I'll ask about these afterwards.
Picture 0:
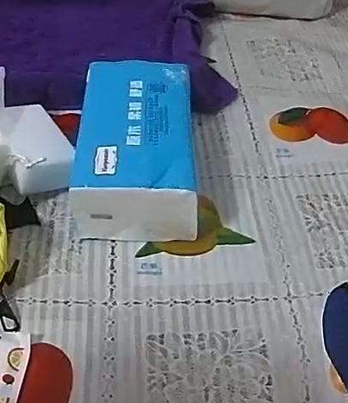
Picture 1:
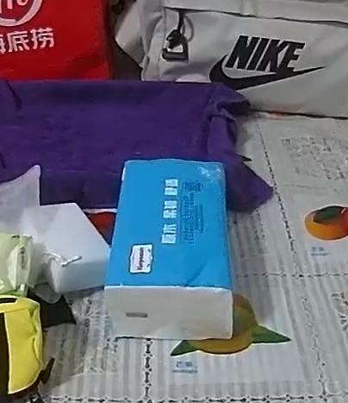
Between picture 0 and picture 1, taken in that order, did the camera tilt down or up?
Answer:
up
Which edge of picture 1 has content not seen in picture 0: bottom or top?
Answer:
top
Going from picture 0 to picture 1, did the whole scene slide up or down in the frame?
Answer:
down
